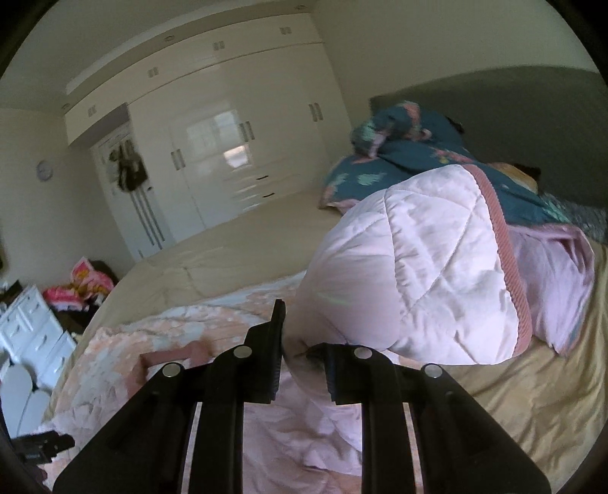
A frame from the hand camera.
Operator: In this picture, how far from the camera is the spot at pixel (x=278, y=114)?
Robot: The camera is 222.5 centimeters from the spot at pixel (x=278, y=114).
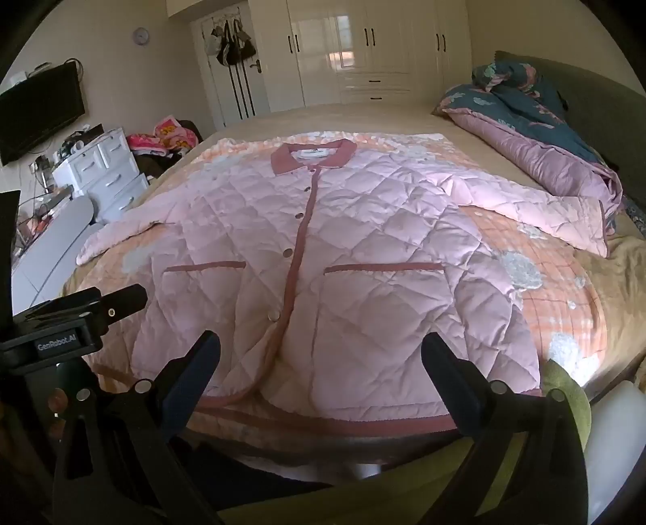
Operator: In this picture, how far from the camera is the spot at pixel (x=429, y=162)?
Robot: The camera is 46.8 centimeters from the spot at pixel (x=429, y=162).
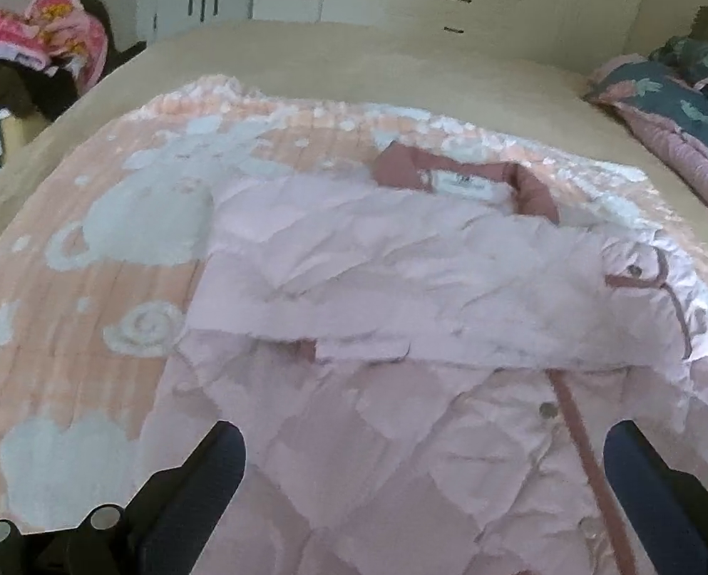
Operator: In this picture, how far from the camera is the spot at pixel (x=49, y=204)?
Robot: The camera is 44.1 centimeters from the spot at pixel (x=49, y=204).
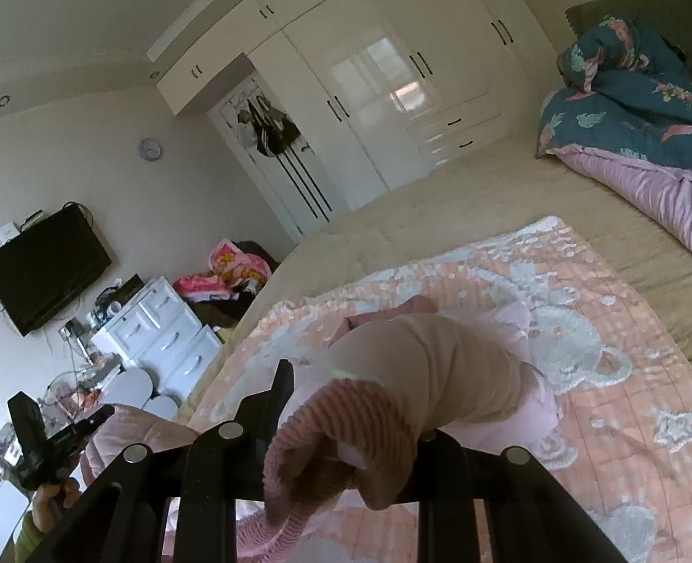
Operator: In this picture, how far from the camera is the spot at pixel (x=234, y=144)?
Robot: The camera is 328.5 centimeters from the spot at pixel (x=234, y=144).
